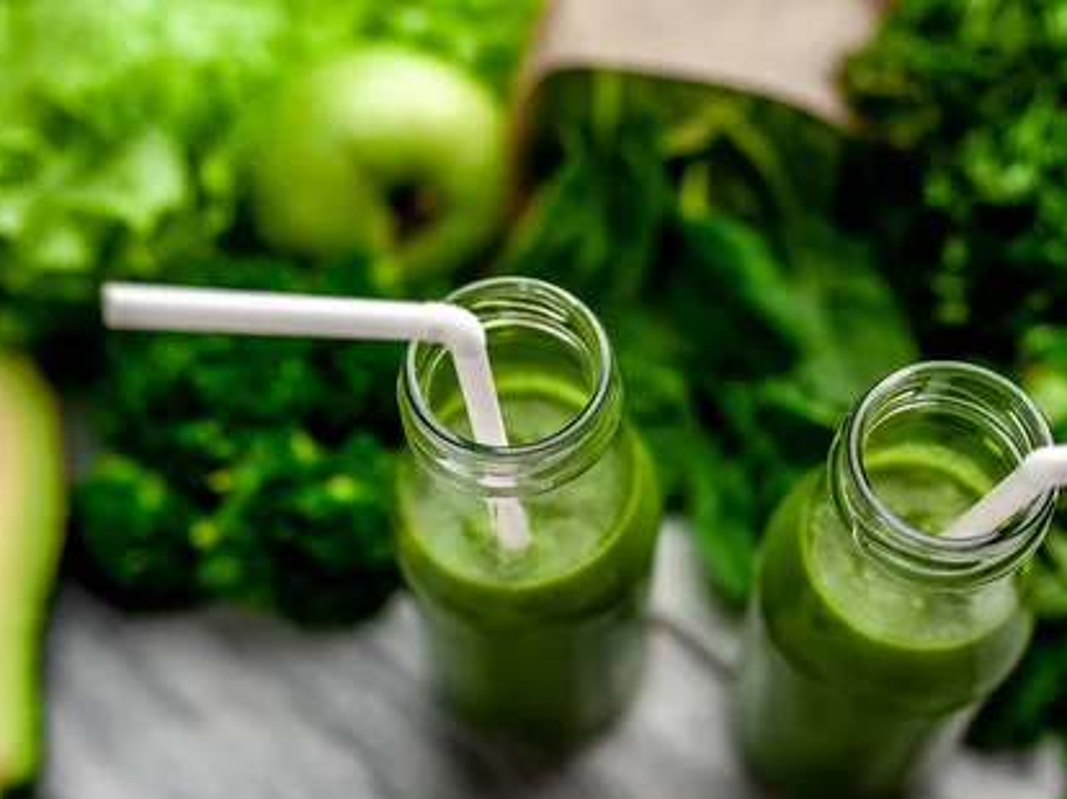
**How much jaw opening does the green apple at [382, 163] require?**
7.3 cm

**Looking at the picture, what's the actual width of the white drinking straw at [333, 323]?**
0.8 cm

**depth from camera for the white drinking straw at [333, 323]**
47.8 cm

**The glass jar bottle at [573, 501] — how wide is it in reality?**
6.3 cm

